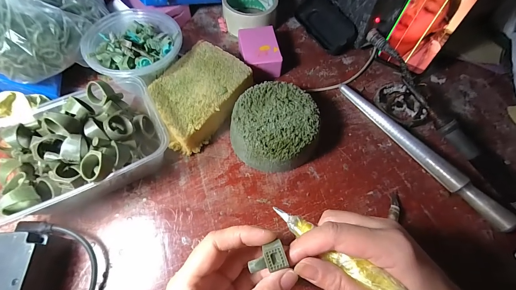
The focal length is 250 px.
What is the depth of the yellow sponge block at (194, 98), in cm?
32.3
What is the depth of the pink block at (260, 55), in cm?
36.9
